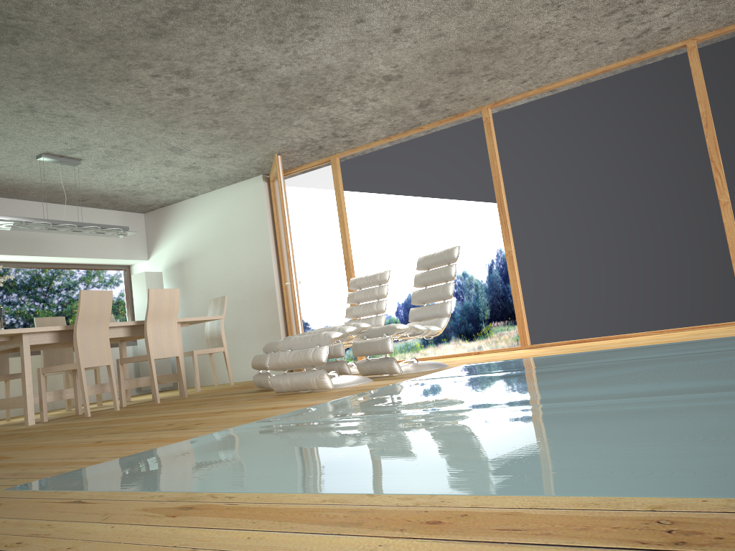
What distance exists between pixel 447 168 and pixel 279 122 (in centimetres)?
180

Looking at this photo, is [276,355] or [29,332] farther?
[29,332]

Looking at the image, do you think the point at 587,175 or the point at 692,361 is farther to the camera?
the point at 587,175

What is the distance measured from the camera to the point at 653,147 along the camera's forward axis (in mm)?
5573

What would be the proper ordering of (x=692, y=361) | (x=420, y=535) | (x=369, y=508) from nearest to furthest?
(x=420, y=535) < (x=369, y=508) < (x=692, y=361)

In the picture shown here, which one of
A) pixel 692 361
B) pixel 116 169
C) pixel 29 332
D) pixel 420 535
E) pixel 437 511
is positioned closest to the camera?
pixel 420 535

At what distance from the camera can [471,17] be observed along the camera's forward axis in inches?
178

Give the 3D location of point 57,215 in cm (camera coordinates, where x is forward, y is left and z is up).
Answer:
(776, 379, 50)

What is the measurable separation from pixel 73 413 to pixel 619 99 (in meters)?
5.75

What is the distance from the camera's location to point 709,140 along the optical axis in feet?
17.5

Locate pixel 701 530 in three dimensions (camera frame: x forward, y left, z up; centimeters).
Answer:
(83, -44, -36)

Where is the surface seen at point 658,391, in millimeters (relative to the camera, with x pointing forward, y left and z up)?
(2135, -977, -453)

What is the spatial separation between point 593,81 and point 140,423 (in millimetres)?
4793

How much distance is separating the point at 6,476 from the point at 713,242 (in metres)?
5.23

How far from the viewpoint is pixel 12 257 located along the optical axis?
7.34m

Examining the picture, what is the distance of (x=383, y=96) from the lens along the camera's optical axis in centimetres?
578

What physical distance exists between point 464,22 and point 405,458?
148 inches

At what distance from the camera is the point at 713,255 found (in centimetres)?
530

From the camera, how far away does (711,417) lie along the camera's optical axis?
1.56 meters

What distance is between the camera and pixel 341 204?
728cm

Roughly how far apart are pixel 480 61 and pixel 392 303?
2758mm

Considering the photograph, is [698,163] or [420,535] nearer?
[420,535]

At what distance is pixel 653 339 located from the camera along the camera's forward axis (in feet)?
16.1
